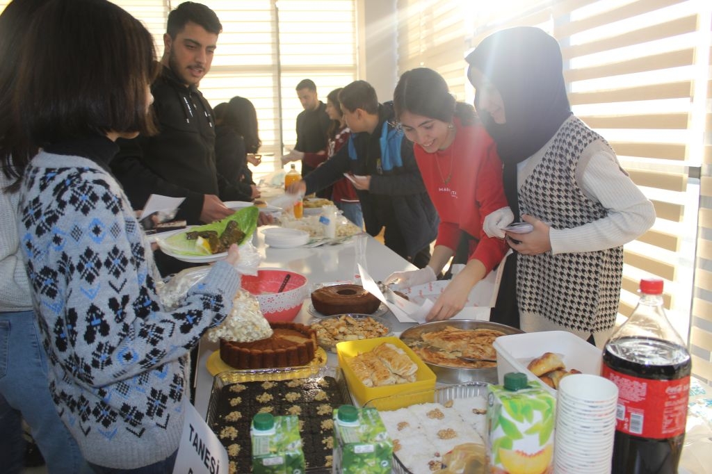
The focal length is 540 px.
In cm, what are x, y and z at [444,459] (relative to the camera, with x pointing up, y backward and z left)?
(-35, -86, -14)

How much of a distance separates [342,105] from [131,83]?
2.48m

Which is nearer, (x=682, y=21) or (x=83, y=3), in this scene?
(x=83, y=3)

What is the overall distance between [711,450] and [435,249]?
117 cm

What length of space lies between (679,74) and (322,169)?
2.02 metres

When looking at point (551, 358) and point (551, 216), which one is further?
point (551, 216)

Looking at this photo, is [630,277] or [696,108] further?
[630,277]

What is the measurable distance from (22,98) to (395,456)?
0.83m

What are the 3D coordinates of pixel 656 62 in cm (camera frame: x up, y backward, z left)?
(75, -231, -128)

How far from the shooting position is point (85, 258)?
0.83 metres

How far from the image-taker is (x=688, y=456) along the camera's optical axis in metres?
1.03

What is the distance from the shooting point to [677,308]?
2.29 m

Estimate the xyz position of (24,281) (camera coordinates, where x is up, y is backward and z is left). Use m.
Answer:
(-0.10, -1.26, 0.77)

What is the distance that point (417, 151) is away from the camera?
2.21 metres

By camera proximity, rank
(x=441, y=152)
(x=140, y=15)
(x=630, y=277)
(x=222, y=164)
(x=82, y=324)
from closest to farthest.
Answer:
1. (x=82, y=324)
2. (x=441, y=152)
3. (x=630, y=277)
4. (x=222, y=164)
5. (x=140, y=15)

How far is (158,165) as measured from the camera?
2.47 metres

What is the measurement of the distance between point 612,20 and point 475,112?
42.4 inches

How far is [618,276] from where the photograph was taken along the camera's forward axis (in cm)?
164

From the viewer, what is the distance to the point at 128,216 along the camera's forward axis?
3.02 ft

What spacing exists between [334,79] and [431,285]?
548 cm

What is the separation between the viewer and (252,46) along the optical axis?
668cm

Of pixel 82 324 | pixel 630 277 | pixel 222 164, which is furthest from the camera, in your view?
pixel 222 164

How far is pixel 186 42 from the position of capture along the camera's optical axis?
2447 millimetres
